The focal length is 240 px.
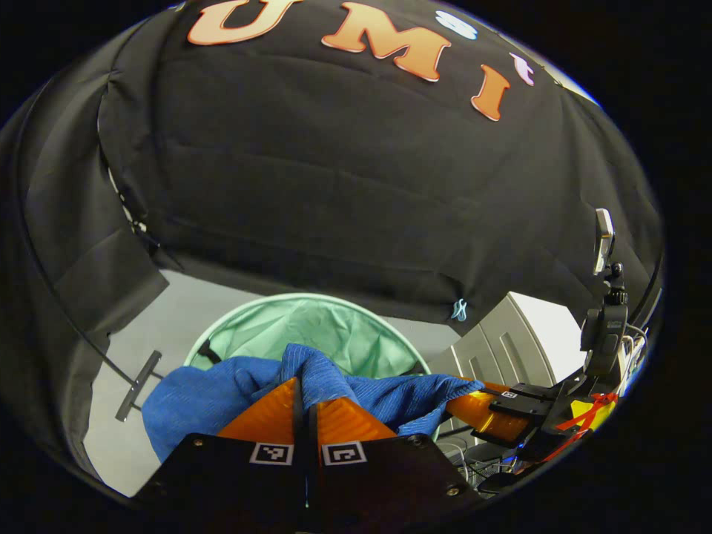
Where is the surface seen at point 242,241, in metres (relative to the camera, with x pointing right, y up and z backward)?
(-0.384, 0.103, -0.741)

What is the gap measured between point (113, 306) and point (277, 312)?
654 millimetres

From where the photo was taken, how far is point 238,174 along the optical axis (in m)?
0.574

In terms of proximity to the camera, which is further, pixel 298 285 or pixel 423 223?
pixel 298 285

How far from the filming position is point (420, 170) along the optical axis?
65.4 cm

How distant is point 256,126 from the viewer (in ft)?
1.581

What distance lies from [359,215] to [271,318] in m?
0.509

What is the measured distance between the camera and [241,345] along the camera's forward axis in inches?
12.71

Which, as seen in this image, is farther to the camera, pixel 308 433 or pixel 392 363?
pixel 392 363

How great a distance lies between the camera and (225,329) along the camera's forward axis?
0.911 ft

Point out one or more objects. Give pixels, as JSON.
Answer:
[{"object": "blue knitted garment", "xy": [206, 397]}]

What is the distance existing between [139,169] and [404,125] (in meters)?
0.818

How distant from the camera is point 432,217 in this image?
0.766m

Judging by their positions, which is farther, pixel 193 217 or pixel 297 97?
pixel 193 217

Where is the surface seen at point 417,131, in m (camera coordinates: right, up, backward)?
(0.199, 0.436, -0.567)

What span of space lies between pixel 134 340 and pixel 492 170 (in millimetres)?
1314

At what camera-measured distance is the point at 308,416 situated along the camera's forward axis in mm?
93

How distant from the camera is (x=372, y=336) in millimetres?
418
